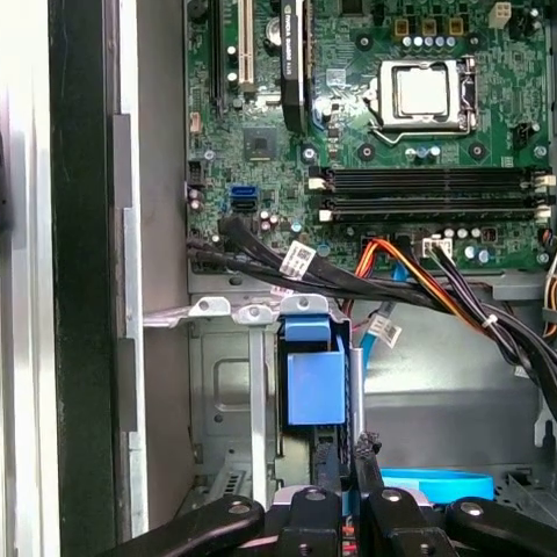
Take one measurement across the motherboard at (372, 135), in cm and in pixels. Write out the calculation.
Physical span ~ 24.2 cm
Opposite edges: (189, 135), (548, 135)
Span in pixels = 548 - 189 = 359 px
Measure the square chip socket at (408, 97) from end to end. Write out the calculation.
Physical span ~ 7.5 cm
Opposite edges: (365, 99), (476, 94)
Span in pixels = sqrt((476 - 365)**2 + (99 - 94)**2) = 111 px
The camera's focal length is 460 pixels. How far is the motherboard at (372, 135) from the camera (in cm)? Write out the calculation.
Distance from the camera = focal length * physical span / span in pixels = 460 * 24.2 / 359 = 31.0 cm
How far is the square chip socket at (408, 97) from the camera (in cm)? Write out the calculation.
Distance from the camera = focal length * physical span / span in pixels = 460 * 7.5 / 111 = 31.1 cm
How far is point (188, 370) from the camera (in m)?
0.314
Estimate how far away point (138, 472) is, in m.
0.157
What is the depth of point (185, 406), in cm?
30.2
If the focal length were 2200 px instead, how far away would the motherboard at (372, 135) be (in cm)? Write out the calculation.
Distance from the camera = focal length * physical span / span in pixels = 2200 * 24.2 / 359 = 148.3 cm
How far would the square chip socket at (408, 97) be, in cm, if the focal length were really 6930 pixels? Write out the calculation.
Distance from the camera = focal length * physical span / span in pixels = 6930 * 7.5 / 111 = 468.2 cm
